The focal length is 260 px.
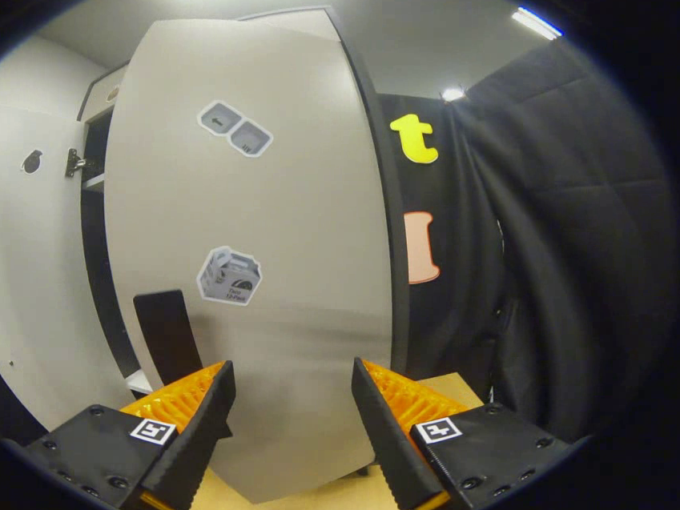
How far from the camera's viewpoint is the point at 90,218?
11.05 inches

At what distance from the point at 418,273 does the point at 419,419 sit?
861 mm

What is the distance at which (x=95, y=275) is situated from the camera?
29.1cm

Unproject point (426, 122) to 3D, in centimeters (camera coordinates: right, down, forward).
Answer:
(40.6, -64.6, 93.1)

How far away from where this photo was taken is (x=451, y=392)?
2.249 feet

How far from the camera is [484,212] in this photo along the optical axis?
900mm

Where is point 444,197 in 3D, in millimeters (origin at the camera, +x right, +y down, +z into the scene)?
(424, -256, 940)

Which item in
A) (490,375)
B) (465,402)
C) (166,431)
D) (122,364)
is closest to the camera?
(166,431)

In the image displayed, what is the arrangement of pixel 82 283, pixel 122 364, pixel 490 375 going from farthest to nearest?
pixel 490 375
pixel 122 364
pixel 82 283

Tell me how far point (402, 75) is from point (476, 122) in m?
0.435

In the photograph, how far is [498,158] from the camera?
0.768 meters

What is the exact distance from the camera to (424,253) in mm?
909

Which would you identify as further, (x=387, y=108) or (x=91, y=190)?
(x=387, y=108)

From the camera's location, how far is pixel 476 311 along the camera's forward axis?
0.927 m

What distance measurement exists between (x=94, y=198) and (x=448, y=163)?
45.77 inches

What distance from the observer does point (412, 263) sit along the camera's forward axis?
89.3 centimetres

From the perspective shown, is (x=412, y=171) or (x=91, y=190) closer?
(x=91, y=190)

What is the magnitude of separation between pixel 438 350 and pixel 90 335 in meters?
1.134

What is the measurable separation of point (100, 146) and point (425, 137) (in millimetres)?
1091

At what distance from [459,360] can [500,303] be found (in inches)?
13.39

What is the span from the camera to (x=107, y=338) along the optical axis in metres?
0.290

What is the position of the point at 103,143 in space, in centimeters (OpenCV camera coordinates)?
(-44.5, -25.9, 28.8)

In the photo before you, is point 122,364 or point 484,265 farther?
point 484,265
